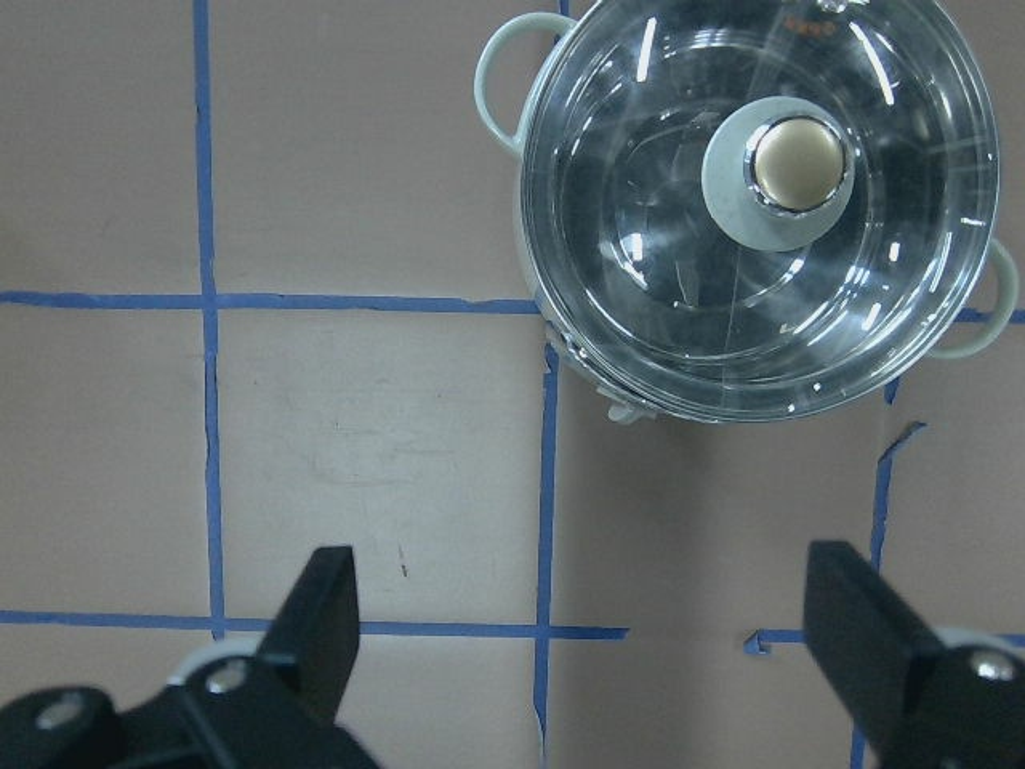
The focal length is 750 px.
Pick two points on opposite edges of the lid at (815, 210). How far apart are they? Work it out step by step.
True size ≈ 23.4 cm
Opposite edges: (522, 210), (993, 210)
Size in pixels = 993 - 522 = 471 px
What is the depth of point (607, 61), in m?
0.383
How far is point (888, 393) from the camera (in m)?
0.521
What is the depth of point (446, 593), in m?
0.543
